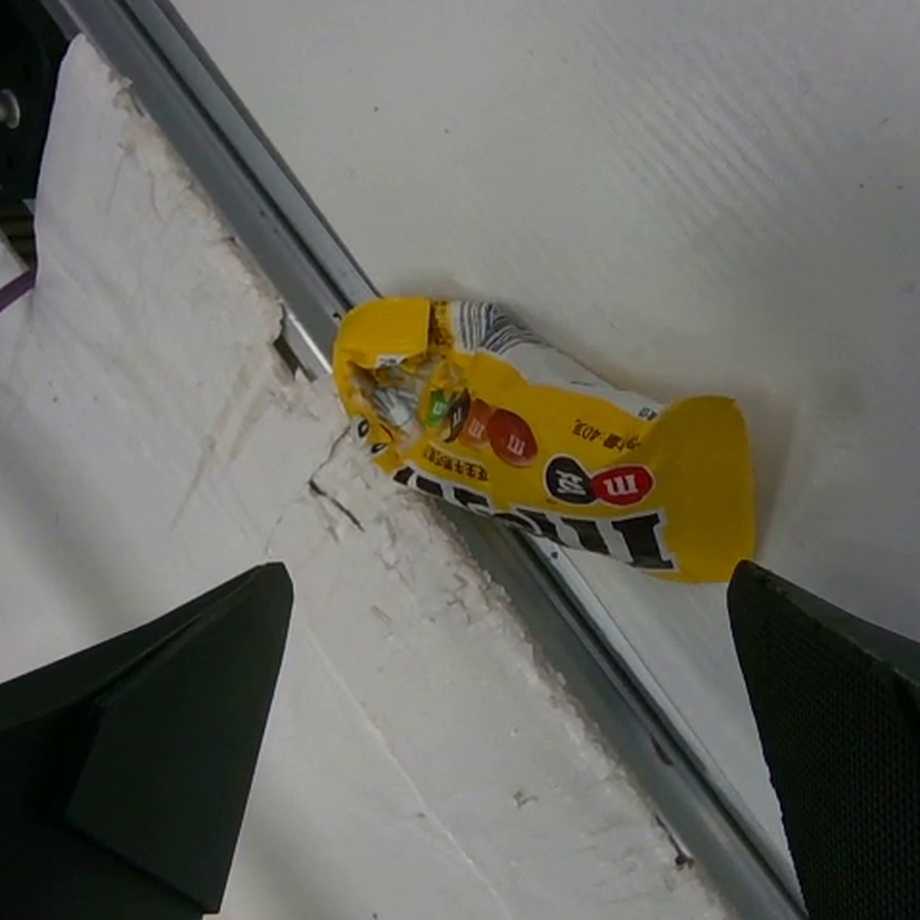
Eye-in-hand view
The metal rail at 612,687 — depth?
I'd estimate 21.0 cm.

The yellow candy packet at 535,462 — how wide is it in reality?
Just about 3.9 cm.

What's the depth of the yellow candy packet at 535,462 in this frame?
15.8 cm.

